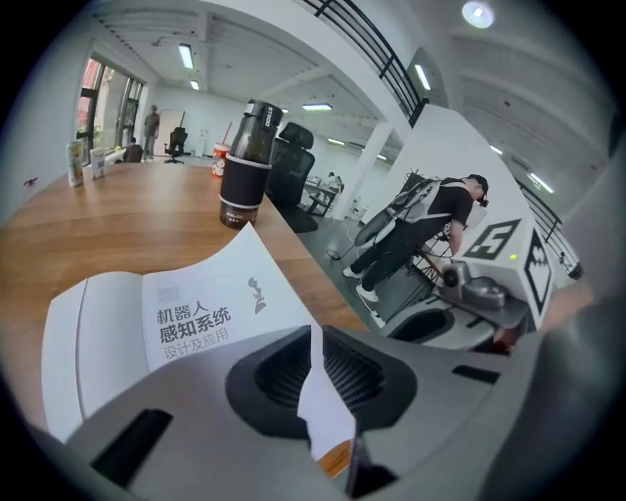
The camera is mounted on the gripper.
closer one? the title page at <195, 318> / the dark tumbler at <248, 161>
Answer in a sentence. I'd say the title page.
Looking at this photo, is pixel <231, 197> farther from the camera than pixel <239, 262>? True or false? True
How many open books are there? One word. One
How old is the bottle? I can't tell the bottle's age from the photo.
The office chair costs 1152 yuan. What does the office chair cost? 1152 yuan
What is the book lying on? It is lying on a wooden tabletop.
